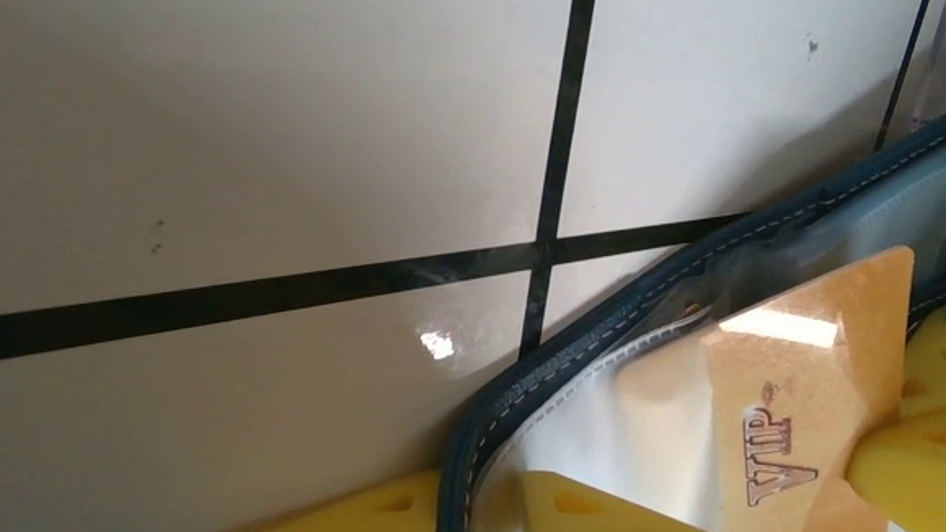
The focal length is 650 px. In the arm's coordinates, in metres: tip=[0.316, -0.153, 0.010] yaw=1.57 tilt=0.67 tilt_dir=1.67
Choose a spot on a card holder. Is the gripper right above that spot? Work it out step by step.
Card holder: at (503, 410)
Spot straight below the gripper: (484, 501)
Gap right in the picture ≈ 0.003 m
Gap up in the picture ≈ 0.015 m
Picture right, in the arm's axes = (cos(yaw), sin(yaw)) = (cos(1.57), sin(1.57)) = (0.001, 1.000)
Picture up, in the arm's axes = (-sin(yaw), cos(yaw)) = (-1.000, 0.001)
Move = gap right × picture right + gap up × picture up = 0.003 × (0.001, 1.000) + 0.015 × (-1.000, 0.001) = (-0.015, 0.003) m
New position = tip + move = (0.316, -0.153) + (-0.015, 0.003) = (0.301, -0.150) m
Length of the move = √((-0.015)² + 0.003²) = 0.015 m
Lined up (within 0.02 m)? 0.015 < 0.02, so yes
